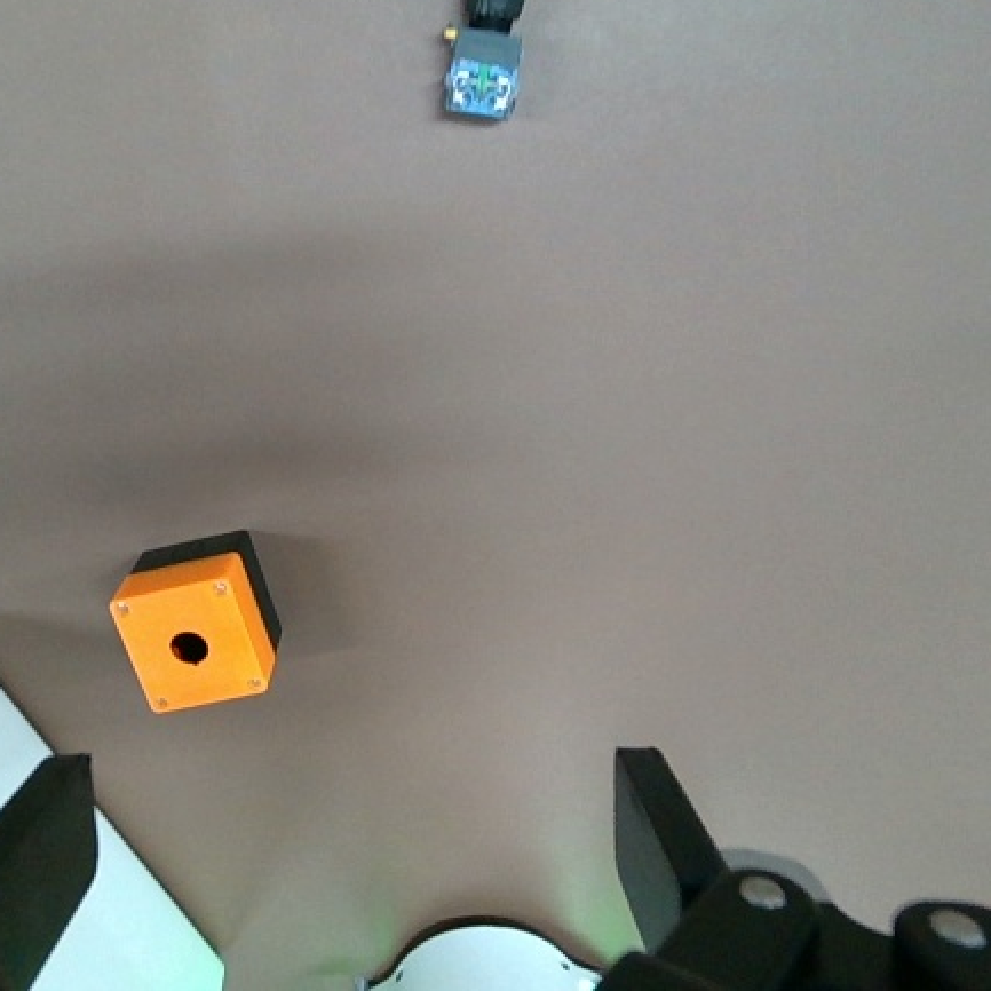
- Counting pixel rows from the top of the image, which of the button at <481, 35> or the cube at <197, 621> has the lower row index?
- the button
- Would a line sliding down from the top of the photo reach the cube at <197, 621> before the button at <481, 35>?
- no
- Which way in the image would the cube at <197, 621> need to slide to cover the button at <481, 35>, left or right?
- right
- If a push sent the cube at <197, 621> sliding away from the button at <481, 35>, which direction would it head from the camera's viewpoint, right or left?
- left
